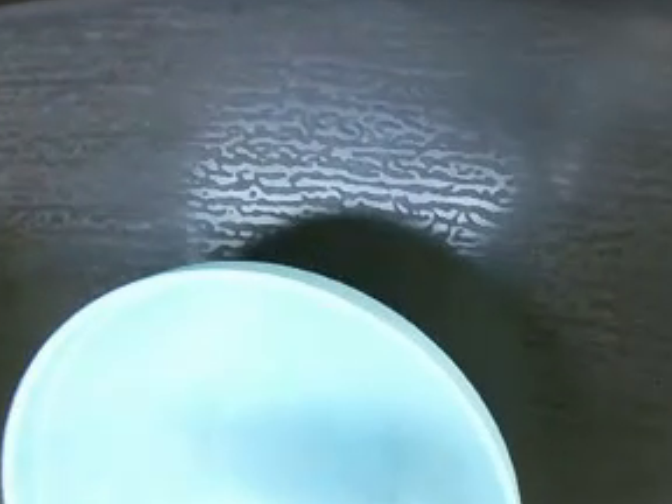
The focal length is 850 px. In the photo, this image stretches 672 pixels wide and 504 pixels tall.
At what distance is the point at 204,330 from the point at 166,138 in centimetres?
6.8

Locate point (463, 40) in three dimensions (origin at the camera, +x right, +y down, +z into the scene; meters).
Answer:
(0.028, -0.049, 0.191)

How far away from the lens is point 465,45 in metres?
0.19

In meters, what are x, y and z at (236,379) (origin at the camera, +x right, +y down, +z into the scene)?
(-0.019, 0.024, 0.163)

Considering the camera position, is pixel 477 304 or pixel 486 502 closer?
pixel 486 502

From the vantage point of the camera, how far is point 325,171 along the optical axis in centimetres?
20.1

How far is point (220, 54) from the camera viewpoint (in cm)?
20.3

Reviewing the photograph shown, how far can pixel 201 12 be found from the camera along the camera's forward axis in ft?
0.67

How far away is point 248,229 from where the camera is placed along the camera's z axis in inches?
8.22

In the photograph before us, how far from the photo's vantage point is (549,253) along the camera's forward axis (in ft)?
0.64

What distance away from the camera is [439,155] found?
0.641 ft

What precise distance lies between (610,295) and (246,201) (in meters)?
0.09

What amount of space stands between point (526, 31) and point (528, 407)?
90 millimetres

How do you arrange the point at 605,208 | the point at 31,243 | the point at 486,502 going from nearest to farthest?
the point at 486,502, the point at 605,208, the point at 31,243

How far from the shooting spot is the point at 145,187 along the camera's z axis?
21.3 centimetres

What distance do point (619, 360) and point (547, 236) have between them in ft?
0.11

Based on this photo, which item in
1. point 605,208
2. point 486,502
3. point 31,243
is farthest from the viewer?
point 31,243

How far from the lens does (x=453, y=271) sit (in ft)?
0.66

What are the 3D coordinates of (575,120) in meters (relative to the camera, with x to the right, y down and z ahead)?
(0.054, -0.031, 0.188)

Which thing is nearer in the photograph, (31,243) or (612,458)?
(612,458)

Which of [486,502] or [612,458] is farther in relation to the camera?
[612,458]

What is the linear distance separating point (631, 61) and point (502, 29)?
30 mm

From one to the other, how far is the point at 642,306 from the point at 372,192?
0.07 m
